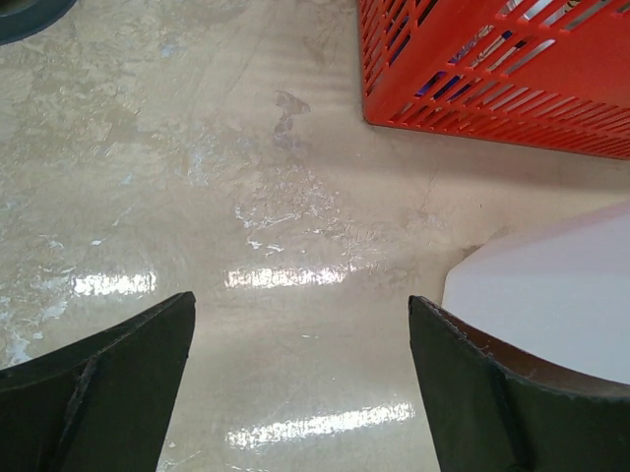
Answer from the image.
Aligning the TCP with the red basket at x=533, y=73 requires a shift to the right.
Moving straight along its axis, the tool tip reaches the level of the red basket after 18 cm.
